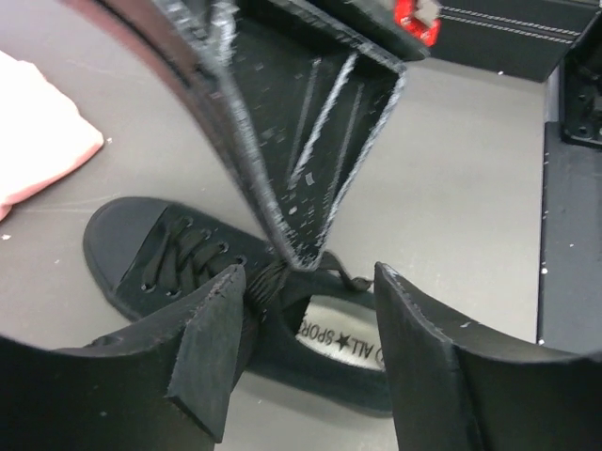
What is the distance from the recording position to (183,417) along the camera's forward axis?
0.079 m

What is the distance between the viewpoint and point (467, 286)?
26.7 cm

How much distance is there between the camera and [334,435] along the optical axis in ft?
0.737

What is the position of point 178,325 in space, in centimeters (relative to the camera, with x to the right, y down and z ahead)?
(-2.9, 2.3, 8.4)

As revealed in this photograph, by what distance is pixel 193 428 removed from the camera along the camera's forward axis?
0.280ft

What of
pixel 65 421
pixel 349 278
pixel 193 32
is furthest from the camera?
pixel 349 278

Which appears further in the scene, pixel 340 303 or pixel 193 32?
pixel 340 303

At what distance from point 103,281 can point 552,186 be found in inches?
13.77

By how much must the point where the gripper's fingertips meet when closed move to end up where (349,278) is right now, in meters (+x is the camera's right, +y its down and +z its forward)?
(0.026, 0.013, 0.074)

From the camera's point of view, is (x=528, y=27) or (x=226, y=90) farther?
(x=528, y=27)

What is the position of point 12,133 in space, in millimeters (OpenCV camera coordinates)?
(-249, -79, 309)

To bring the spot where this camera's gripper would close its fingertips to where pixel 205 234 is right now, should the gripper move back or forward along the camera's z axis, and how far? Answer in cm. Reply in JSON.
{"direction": "forward", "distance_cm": 8.4}

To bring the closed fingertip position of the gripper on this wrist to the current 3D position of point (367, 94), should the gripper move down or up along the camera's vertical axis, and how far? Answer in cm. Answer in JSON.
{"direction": "up", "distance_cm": 6.5}

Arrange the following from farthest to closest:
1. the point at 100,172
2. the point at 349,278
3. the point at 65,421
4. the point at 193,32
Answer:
the point at 100,172 → the point at 349,278 → the point at 193,32 → the point at 65,421

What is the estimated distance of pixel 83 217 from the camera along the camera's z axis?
0.295m

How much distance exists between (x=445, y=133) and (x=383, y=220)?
0.109 meters

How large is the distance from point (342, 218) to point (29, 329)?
24.0cm

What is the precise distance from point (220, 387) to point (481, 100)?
35.1 centimetres

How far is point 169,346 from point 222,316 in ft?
0.128

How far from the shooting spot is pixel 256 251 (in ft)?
0.759

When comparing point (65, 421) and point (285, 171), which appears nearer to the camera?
point (65, 421)

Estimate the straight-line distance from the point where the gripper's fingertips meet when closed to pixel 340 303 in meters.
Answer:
0.096

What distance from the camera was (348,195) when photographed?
0.992 ft

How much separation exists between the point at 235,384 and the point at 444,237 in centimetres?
18.6

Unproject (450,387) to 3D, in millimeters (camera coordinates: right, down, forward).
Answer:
(26, 30, 67)

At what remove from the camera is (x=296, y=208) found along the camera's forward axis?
0.423ft

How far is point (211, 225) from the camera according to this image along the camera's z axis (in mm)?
245
